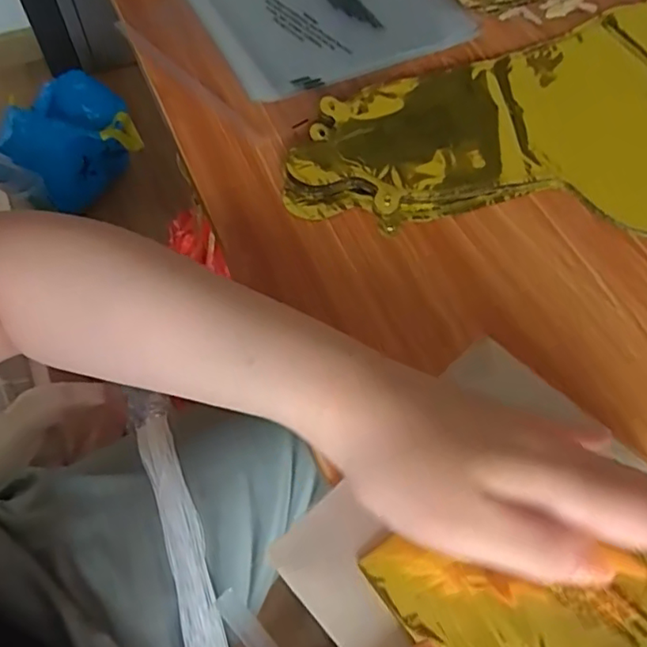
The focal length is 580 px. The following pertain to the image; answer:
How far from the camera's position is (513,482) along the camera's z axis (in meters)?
0.211

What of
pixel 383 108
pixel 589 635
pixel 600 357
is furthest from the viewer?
pixel 383 108

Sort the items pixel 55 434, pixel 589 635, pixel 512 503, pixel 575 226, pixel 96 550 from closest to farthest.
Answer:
pixel 512 503 → pixel 589 635 → pixel 575 226 → pixel 96 550 → pixel 55 434

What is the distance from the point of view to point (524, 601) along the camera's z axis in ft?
0.820

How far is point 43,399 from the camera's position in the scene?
606mm

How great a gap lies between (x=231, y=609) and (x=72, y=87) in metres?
1.118

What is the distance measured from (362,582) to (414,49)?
382 millimetres

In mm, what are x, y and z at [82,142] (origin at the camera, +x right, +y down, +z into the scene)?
(-513, -386, 1210)

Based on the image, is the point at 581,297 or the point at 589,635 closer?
the point at 589,635

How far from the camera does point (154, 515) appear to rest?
1.512 feet

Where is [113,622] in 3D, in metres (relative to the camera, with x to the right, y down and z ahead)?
(-0.151, 0.214, 0.423)

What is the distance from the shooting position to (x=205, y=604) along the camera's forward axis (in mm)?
450

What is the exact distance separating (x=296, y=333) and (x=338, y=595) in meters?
0.115

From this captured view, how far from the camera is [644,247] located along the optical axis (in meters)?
0.355

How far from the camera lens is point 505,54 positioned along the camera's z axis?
44.2 centimetres

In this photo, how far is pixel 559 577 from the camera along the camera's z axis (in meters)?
0.207

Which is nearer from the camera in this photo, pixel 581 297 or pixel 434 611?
pixel 434 611

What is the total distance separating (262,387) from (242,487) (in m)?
0.280

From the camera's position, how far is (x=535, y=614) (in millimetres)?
247

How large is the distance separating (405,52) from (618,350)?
0.276 m

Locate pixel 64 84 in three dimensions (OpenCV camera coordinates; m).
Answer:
(-0.539, -0.498, 1.177)

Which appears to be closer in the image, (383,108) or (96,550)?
(383,108)

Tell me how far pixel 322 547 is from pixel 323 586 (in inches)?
0.61
